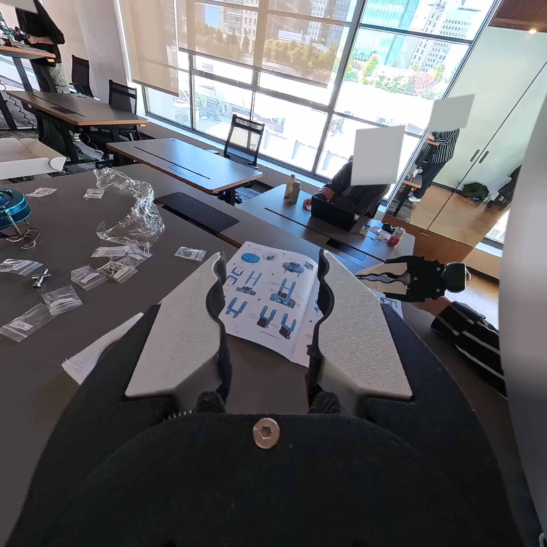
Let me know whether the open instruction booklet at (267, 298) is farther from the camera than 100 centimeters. Nope
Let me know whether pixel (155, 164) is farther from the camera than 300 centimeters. Nope
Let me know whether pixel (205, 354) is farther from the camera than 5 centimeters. Yep
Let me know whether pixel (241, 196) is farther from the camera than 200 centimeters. Yep
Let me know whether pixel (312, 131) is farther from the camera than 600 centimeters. Nope
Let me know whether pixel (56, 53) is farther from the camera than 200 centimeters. Yep
